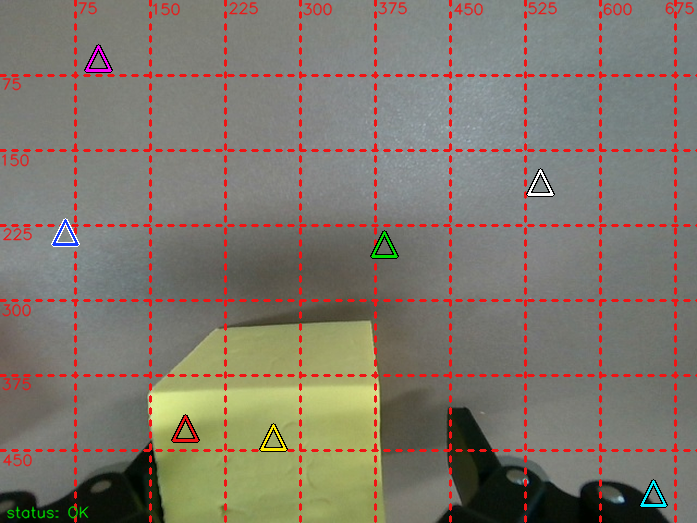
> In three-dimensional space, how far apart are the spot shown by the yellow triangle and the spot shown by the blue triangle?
120 millimeters
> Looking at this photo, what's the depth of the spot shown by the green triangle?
160 millimeters
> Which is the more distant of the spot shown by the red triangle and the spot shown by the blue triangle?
the spot shown by the blue triangle
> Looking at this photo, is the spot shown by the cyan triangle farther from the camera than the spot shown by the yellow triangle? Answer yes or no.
yes
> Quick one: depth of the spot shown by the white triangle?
156 millimeters
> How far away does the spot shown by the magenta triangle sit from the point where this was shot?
152 millimeters
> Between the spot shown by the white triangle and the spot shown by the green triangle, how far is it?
62 millimeters
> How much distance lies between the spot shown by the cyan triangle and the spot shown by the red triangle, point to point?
188 millimeters
